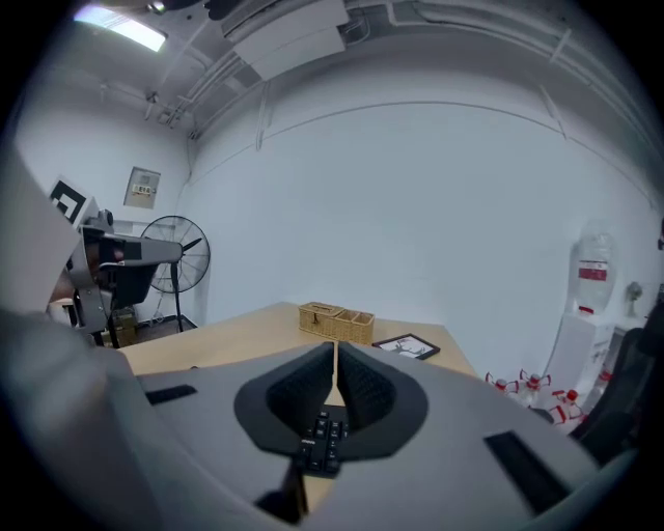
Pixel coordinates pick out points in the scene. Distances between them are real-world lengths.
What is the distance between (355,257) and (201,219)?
6.274ft

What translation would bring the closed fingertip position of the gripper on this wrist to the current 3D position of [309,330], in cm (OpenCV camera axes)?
(-9.8, 21.1, 50.1)

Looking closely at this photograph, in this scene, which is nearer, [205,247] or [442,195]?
[442,195]

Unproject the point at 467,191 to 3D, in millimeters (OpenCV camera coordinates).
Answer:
(676, -382, 618)

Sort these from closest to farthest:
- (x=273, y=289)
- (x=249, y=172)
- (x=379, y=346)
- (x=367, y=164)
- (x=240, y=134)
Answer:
(x=379, y=346) → (x=367, y=164) → (x=273, y=289) → (x=249, y=172) → (x=240, y=134)

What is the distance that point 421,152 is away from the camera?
2.272ft

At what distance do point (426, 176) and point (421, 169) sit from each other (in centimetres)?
5.1

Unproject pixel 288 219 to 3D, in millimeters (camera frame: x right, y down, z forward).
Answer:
(-313, -312, 1005)

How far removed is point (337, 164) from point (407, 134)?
46.1cm

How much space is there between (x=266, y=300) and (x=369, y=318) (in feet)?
2.712

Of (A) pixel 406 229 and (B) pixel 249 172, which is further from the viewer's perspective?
(B) pixel 249 172

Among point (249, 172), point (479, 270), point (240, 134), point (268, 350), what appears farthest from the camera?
point (240, 134)

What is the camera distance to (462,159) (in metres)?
0.612

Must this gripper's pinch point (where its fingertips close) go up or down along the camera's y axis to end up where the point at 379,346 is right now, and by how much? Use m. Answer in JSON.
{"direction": "down", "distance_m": 0.228}

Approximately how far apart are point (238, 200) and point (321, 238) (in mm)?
949

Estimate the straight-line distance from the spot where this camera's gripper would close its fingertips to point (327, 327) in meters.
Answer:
0.497

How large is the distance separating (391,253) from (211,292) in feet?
5.831

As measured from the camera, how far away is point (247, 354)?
1.366 ft

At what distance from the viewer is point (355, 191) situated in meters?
0.837

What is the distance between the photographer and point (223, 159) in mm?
1373

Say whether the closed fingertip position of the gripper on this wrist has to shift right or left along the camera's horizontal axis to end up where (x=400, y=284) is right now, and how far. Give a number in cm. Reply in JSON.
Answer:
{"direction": "right", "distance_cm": 33.9}

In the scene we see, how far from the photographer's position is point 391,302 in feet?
2.538

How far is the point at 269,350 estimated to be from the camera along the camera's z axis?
45.7cm

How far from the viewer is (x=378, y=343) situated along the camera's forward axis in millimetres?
514

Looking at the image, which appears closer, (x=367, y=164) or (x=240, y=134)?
(x=367, y=164)

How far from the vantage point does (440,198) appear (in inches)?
26.54

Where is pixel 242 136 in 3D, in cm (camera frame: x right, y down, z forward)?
(-101.3, -140.7, 126.4)
